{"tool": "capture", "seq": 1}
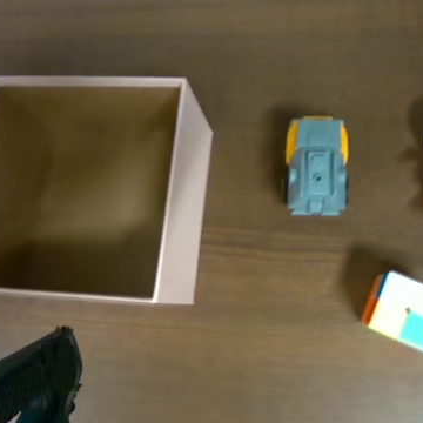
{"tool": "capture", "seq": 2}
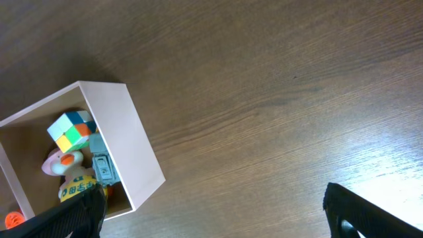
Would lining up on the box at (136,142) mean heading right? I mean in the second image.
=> No
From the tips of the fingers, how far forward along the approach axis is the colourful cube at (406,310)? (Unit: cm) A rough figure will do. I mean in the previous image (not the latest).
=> Roughly 18 centimeters.
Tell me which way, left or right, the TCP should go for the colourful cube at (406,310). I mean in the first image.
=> Right!
